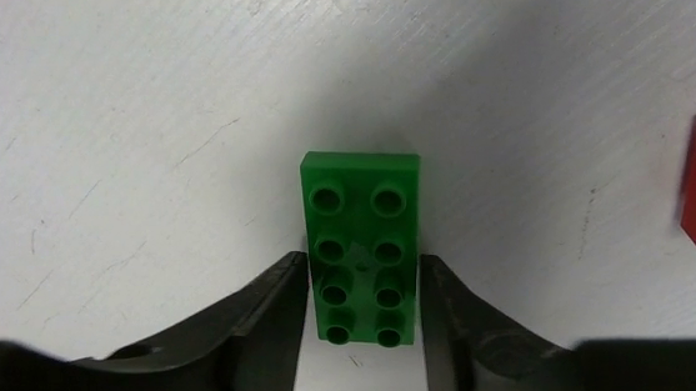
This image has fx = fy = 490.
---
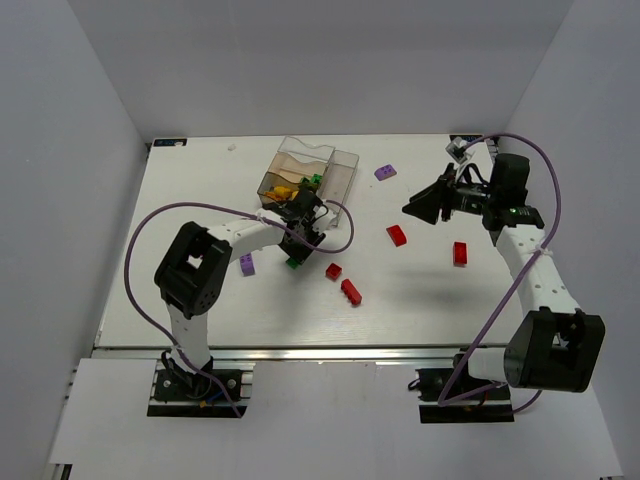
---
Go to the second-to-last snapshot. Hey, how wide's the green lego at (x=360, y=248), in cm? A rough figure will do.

3

